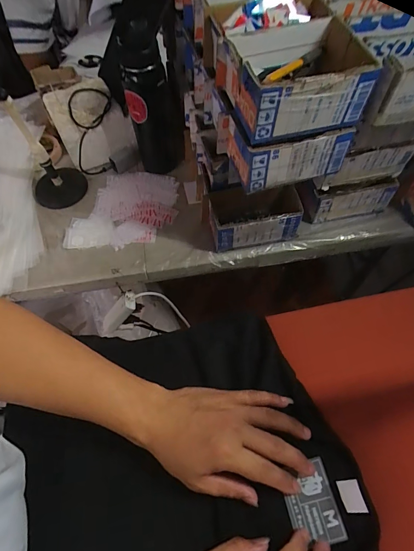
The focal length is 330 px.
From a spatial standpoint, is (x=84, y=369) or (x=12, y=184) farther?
(x=12, y=184)

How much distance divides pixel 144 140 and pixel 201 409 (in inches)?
24.17

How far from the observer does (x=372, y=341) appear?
396 mm

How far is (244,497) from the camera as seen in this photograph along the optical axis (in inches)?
12.27

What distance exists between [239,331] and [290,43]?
0.387 metres

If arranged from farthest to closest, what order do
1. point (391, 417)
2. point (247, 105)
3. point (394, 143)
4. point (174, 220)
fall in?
point (174, 220) > point (394, 143) > point (247, 105) > point (391, 417)

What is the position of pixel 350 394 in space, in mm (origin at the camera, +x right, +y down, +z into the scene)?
(161, 134, 372)

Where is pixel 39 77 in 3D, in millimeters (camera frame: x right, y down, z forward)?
(-422, -500, 836)

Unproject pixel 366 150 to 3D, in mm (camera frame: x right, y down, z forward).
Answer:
(256, -201, 531)

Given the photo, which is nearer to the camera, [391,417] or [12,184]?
[391,417]

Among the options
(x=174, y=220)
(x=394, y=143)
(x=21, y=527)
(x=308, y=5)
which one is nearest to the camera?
(x=21, y=527)

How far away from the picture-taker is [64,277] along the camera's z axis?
616mm

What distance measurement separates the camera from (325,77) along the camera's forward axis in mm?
364

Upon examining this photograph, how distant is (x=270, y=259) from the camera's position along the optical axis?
0.647 meters

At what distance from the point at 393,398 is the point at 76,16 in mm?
1828

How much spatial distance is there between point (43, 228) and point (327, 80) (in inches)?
22.81

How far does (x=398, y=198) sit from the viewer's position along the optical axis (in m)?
0.657

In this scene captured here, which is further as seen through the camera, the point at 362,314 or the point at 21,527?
the point at 362,314

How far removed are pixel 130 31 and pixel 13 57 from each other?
74.09 inches

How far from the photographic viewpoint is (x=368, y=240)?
65.3 cm

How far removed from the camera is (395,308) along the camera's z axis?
41.4 centimetres

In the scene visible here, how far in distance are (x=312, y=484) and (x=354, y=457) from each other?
5.6cm

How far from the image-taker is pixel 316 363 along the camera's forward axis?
15.26 inches
